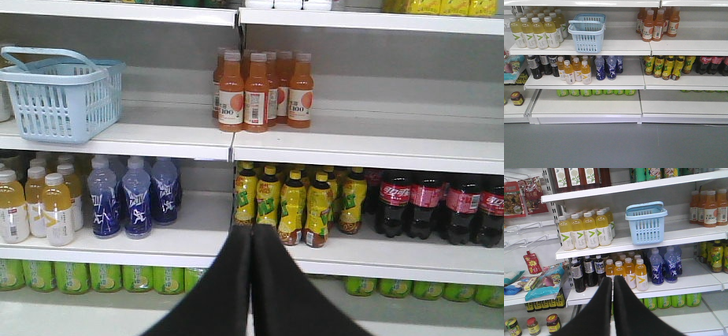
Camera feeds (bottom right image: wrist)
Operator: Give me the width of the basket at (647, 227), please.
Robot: 6.4 in.
